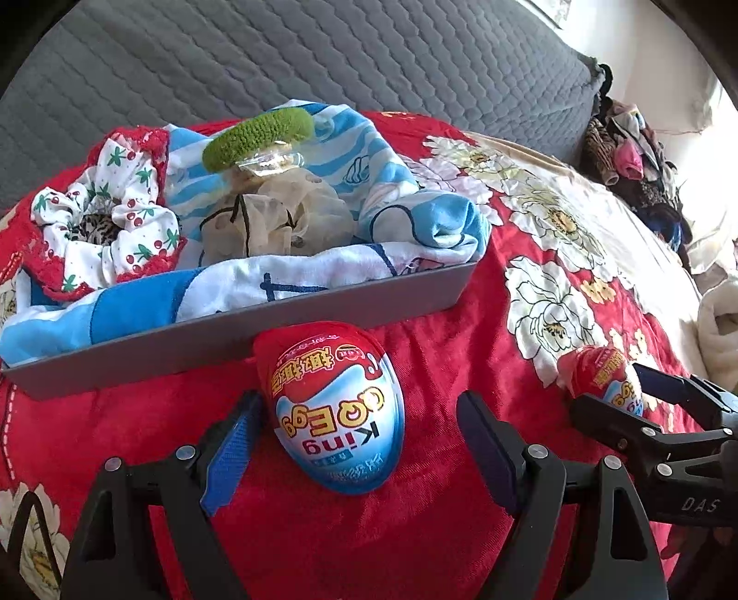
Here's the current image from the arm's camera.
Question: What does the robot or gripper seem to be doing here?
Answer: Picking up egg-shaped packages, perhaps to put in the box

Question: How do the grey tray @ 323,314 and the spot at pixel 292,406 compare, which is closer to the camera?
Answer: the spot at pixel 292,406

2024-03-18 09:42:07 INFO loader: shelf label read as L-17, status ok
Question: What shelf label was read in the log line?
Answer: The shelf label was read as L-17.

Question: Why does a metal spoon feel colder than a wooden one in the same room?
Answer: Metal conducts heat away from your hand faster than wood does, so it feels colder even at the same temperature.

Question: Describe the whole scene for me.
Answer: A bed with red floral bedding stands against a grey quilted headboard. A grey box lined with blue and white cloth holds several soft items, and a colourful egg-shaped package lies in front of it between two black gripper jaws. On the right, another black gripper is by a similar package, and a pile of clothes or bags is in the background.

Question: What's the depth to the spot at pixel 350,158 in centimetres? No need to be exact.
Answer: 24 centimetres

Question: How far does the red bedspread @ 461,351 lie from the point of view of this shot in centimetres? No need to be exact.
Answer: 15 centimetres

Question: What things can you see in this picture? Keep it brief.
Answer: Egg-shaped packages, a grey box with cloths and a scrunchie, black grippers, floral bedding, a quilted headboard

